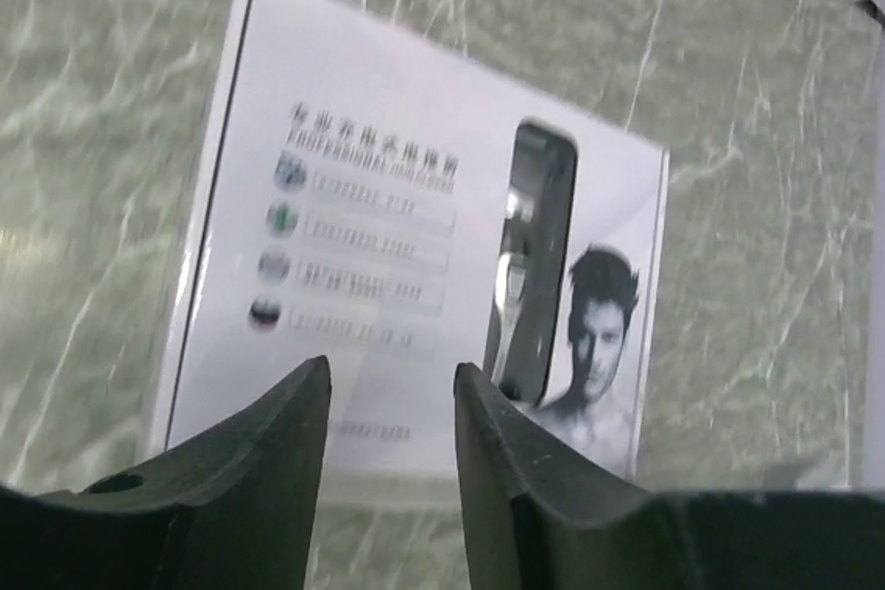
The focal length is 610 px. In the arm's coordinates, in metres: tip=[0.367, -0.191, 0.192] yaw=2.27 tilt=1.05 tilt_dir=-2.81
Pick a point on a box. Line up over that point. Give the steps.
Box: at (409, 214)
Spot straight below the gripper: (248, 358)
Gap right in the picture ≈ 0.071 m
Gap up in the picture ≈ 0.068 m
Picture right, in the arm's axes = (cos(yaw), sin(yaw)) = (cos(2.27), sin(2.27)) = (-0.644, 0.765)
Picture up, in the arm's axes = (-sin(yaw), cos(yaw)) = (-0.765, -0.644)
Move = gap right · picture right + gap up · picture up = 0.071 · (-0.644, 0.765) + 0.068 · (-0.765, -0.644) = (-0.098, 0.011) m
New position = tip + move = (0.367, -0.191) + (-0.098, 0.011) = (0.269, -0.180) m
Distance to move = √((-0.098)² + 0.011²) = 0.099 m
Lined up before moving (within 0.02 m)? 0.099 ≥ 0.02, so no
